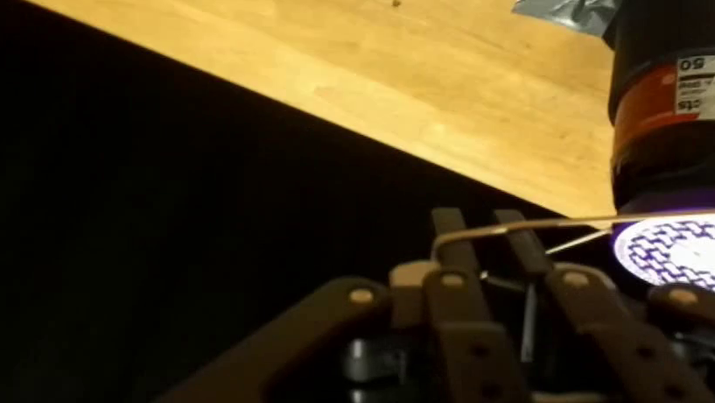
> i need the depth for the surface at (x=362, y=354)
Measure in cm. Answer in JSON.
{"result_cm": 11.6}
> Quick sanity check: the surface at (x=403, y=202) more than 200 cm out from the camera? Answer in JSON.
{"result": false}
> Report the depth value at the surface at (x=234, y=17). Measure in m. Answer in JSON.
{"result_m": 0.410}
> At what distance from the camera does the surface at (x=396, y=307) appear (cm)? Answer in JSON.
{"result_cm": 12.6}
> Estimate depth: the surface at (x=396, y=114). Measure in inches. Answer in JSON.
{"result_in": 18.1}
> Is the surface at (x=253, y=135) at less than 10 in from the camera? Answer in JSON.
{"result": false}
